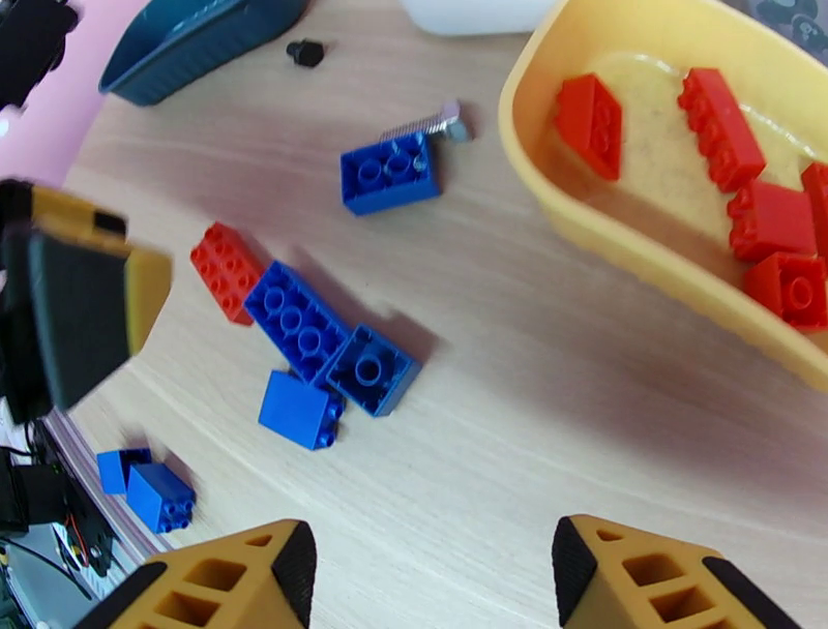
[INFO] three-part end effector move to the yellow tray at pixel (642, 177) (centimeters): right 11; up 6; forward 15
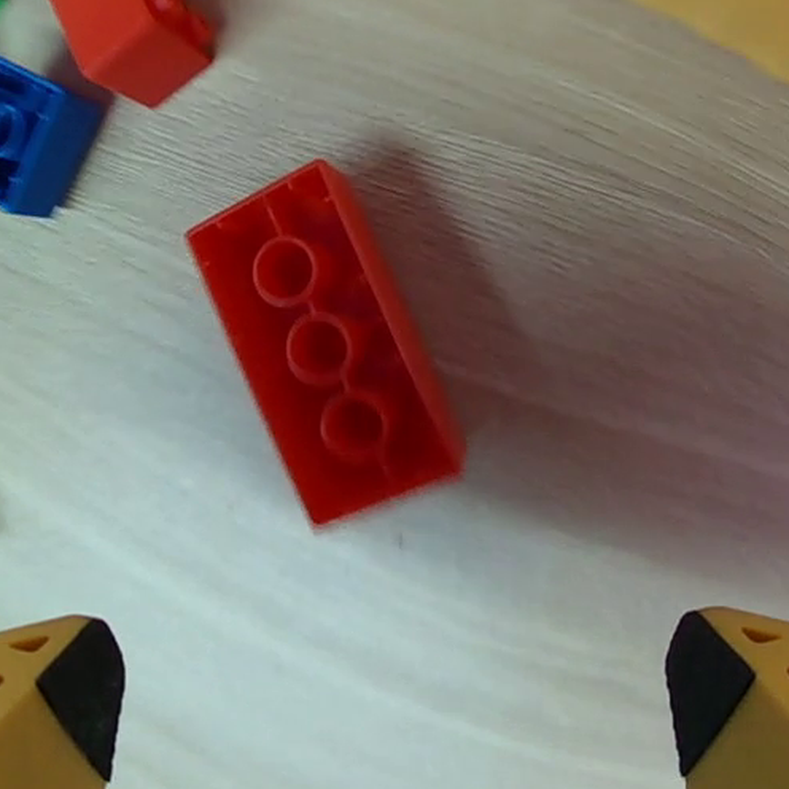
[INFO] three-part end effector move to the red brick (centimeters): left 1; up 2; forward 5
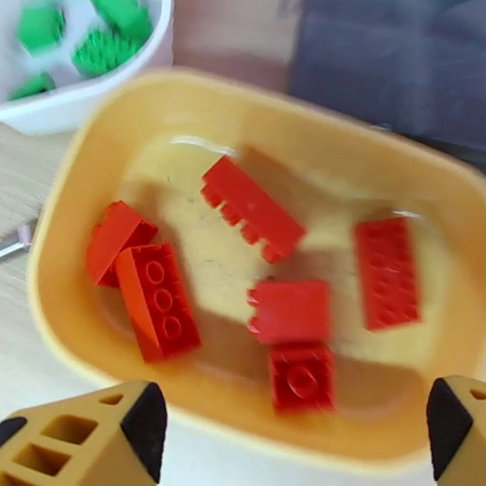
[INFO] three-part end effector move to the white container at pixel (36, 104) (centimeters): left 15; up 4; forward 14
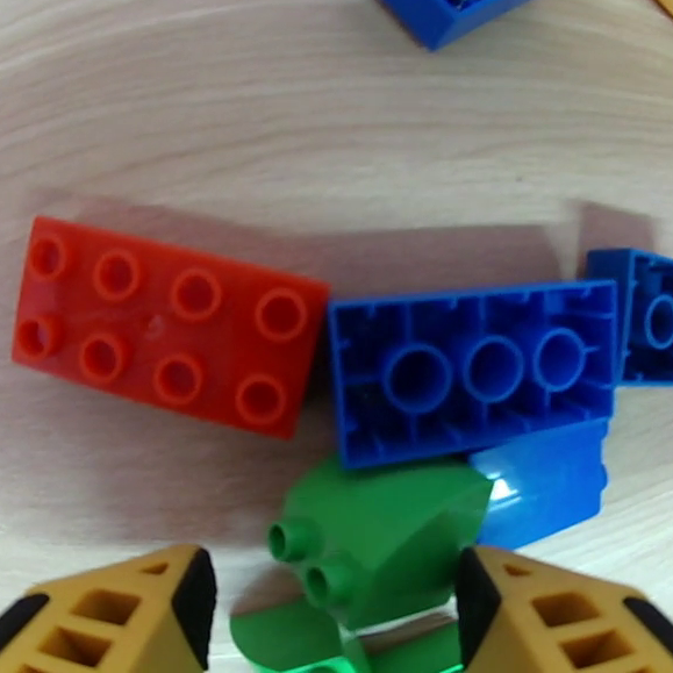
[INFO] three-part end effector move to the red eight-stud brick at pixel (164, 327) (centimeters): left 3; up 4; forward 2
